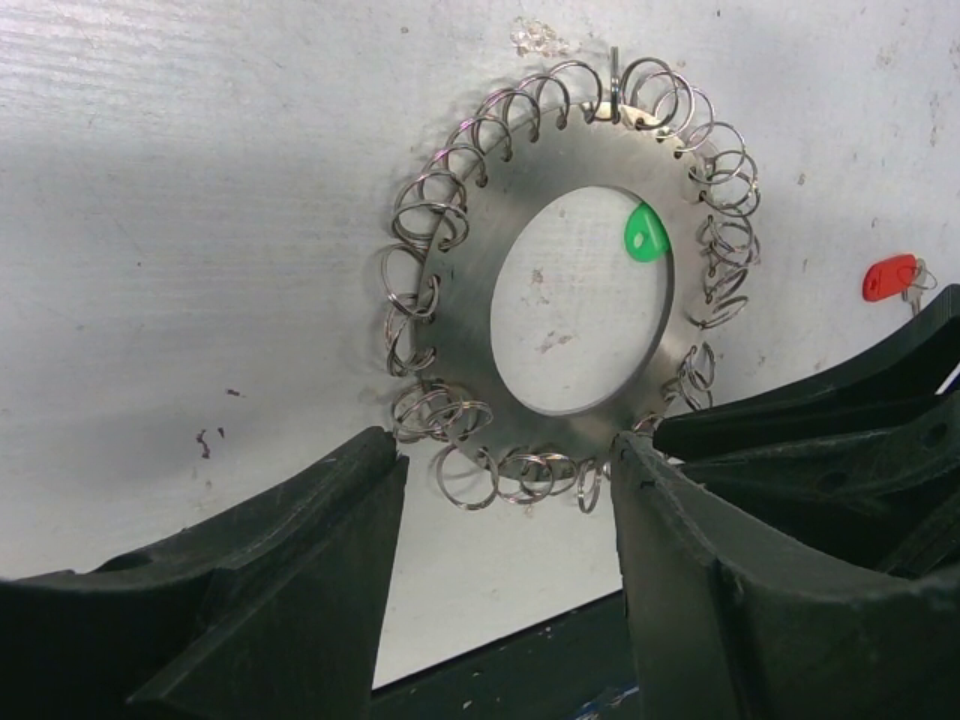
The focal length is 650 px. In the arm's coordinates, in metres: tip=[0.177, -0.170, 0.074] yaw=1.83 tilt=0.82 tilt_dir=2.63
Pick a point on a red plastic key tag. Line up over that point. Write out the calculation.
Red plastic key tag: pixel (887, 278)
Going straight down, the gripper lands at: (379, 365)
Error right in the picture: about 0.304 m
Error up in the picture: about -0.007 m (measured parallel to the ground, though from here the point appears above the landing spot)
Picture right, in the arm's axes = (cos(yaw), sin(yaw)) = (cos(1.83), sin(1.83)) = (-0.256, 0.967)
Picture up, in the arm's axes = (-sin(yaw), cos(yaw)) = (-0.967, -0.256)
Move = error right * picture right + error up * picture up = 0.304 * (-0.256, 0.967) + (-0.007) * (-0.967, -0.256) = (-0.071, 0.296) m
Target = tip + move = (0.177, -0.170) + (-0.071, 0.296) = (0.106, 0.126) m
Length of the move = sqrt((-0.071)^2 + 0.296^2) = 0.304 m
Already lined up (within 0.02 m)? 0.304 >= 0.02, so no
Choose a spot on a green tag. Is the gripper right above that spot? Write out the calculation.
Green tag: pixel (645, 231)
Going straight down, the gripper lands at: (379, 365)
Error right in the picture: about 0.110 m
Error up in the picture: about 0.033 m
Picture right, in the arm's axes = (cos(yaw), sin(yaw)) = (cos(1.83), sin(1.83)) = (-0.256, 0.967)
Picture up, in the arm's axes = (-sin(yaw), cos(yaw)) = (-0.967, -0.256)
Move = error right * picture right + error up * picture up = 0.110 * (-0.256, 0.967) + 0.033 * (-0.967, -0.256) = (-0.060, 0.098) m
Target = tip + move = (0.177, -0.170) + (-0.060, 0.098) = (0.117, -0.072) m
Length of the move = sqrt((-0.060)^2 + 0.098^2) = 0.115 m
Lined up (within 0.02 m)? 0.115 >= 0.02, so no
